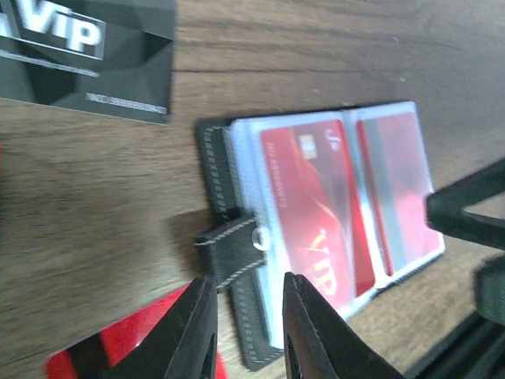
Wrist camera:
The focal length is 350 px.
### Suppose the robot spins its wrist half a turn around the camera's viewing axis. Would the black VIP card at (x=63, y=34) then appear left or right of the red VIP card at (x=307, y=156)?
Right

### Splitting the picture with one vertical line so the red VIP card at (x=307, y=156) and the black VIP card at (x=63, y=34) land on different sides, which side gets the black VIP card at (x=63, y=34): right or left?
Left

